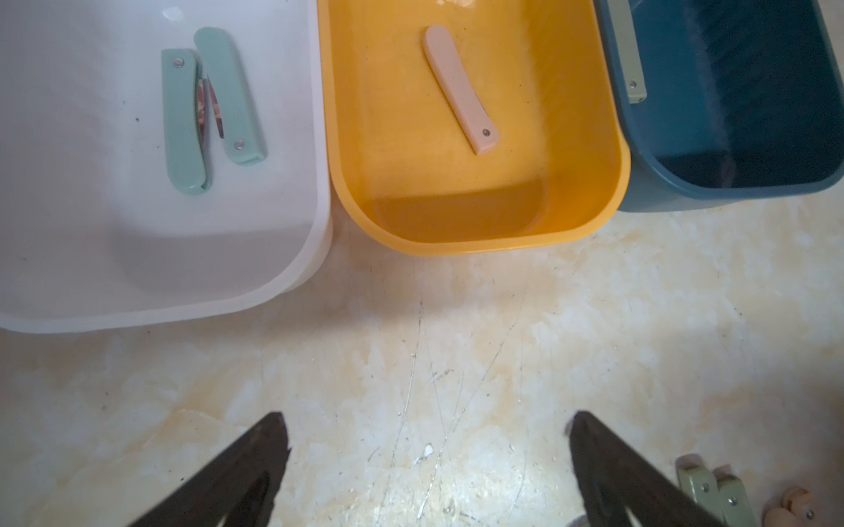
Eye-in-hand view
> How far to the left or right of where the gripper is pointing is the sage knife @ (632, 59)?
right 17.0 centimeters
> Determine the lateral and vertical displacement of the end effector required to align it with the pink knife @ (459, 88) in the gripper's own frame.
right 2.6 centimeters, up 9.5 centimeters
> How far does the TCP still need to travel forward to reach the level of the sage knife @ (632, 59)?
approximately 22.1 centimeters
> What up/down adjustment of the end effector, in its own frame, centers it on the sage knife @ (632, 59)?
up 11.7 centimeters
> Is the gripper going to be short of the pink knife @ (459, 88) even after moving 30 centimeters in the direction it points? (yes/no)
no
